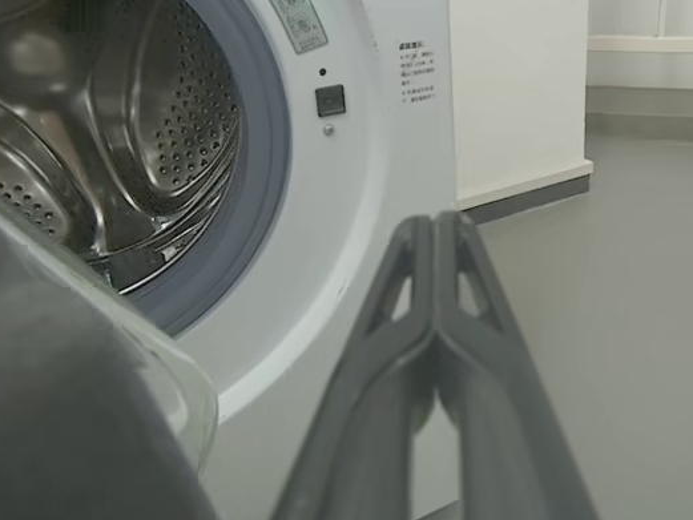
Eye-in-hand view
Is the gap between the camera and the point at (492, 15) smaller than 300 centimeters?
yes
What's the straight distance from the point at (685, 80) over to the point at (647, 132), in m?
Just about 0.165 meters.
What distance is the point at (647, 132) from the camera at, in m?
Roughly 1.589 meters from the viewpoint.
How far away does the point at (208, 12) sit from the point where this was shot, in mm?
Roughly 435 millimeters from the viewpoint.
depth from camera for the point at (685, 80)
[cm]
Somewhere near 154.0 centimeters.
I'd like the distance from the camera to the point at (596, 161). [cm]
The depth is 150.5 centimeters.
